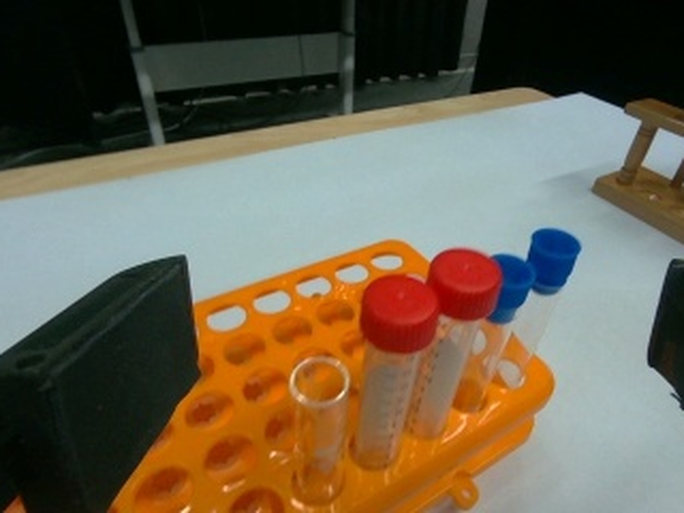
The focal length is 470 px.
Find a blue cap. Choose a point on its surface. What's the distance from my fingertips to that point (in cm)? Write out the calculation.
Where the fingertips would meet: pixel (417, 288), depth ~ 11.4 cm
Blue cap: pixel (518, 272), depth ~ 14.8 cm
Ahead = object depth - fingertip depth = 14.8 - 11.4 = 3.4 cm
Right of the fingertips ~ 3.5 cm
Down from the fingertips ~ -0.3 cm
Total distance = sqrt(ahead**2 + right**2 + down**2) = sqrt(3.4**2 + 3.5**2 + (-0.3)**2) = 4.9 cm
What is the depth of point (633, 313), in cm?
30.7
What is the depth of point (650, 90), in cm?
107.1
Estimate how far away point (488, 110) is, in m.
0.642
